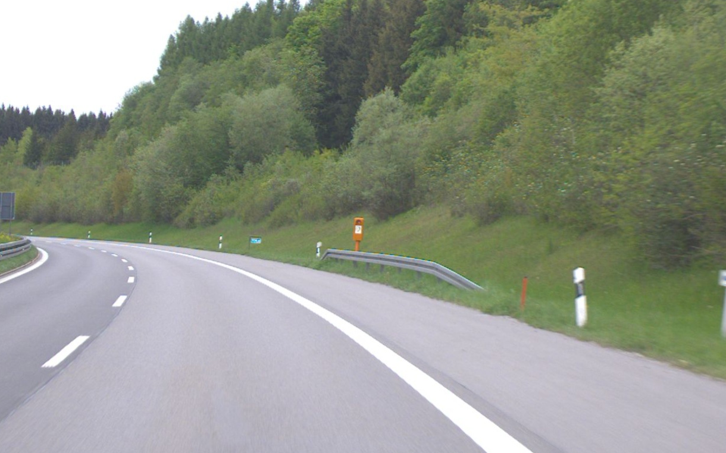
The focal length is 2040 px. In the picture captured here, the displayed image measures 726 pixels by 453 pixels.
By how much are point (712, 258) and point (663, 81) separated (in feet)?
56.3

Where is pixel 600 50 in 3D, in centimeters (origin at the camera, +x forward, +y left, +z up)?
(7177, -830, 614)

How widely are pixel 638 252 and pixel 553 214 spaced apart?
1912cm

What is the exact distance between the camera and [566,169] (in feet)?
239

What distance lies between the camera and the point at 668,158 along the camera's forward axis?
1964 inches

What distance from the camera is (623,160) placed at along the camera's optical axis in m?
61.2

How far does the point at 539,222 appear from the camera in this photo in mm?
79185

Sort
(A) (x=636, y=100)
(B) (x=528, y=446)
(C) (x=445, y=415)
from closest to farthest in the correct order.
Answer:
(B) (x=528, y=446), (C) (x=445, y=415), (A) (x=636, y=100)

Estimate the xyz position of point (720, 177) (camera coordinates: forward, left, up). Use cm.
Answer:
(4601, -800, 108)

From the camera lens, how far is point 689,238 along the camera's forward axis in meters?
46.7

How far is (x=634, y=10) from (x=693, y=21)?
4278 mm

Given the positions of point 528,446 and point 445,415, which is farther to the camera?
point 445,415

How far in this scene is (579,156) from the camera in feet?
242

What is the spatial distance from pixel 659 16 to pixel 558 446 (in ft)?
190

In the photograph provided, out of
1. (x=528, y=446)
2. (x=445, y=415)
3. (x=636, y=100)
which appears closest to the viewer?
(x=528, y=446)

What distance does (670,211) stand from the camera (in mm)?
47346

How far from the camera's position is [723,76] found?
48287mm

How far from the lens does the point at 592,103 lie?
2836 inches

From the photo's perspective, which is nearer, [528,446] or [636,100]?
[528,446]

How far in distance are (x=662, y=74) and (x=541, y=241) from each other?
9.03 m

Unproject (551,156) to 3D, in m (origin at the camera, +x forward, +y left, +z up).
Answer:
(76.79, -7.08, 2.61)

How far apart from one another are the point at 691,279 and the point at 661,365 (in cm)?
2203
